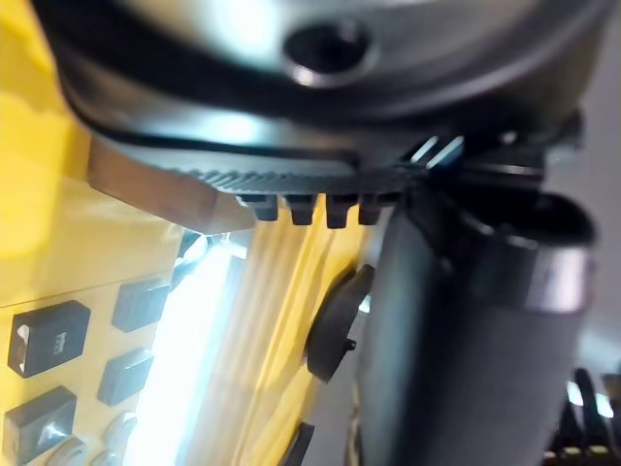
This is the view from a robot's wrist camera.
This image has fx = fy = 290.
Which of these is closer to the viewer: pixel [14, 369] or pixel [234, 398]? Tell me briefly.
Pixel [234, 398] is closer.
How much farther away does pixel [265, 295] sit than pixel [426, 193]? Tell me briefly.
18.3 cm behind.
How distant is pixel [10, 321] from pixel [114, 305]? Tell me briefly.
It comes to 21.4 cm.
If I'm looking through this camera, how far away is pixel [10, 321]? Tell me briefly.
I'd estimate 53.5 cm.
